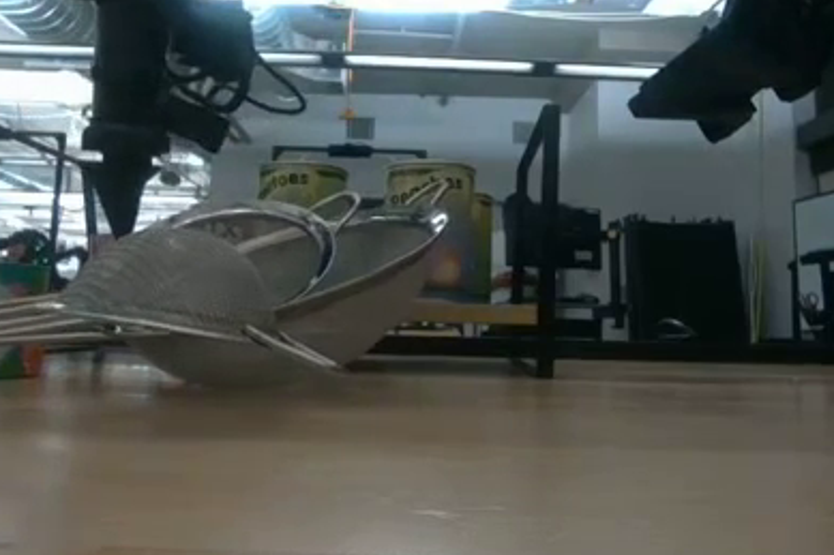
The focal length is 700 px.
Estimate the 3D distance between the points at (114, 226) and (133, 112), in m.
0.097
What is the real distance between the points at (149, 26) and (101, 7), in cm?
4.0
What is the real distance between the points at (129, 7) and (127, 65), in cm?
4.6
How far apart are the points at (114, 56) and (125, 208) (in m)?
0.124
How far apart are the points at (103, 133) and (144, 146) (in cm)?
2.9
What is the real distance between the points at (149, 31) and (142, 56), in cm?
2.2
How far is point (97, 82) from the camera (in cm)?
57.7
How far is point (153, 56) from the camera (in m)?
0.580
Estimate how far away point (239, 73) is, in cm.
65.2
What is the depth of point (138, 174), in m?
0.581
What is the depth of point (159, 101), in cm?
58.1
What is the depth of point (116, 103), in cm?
57.1
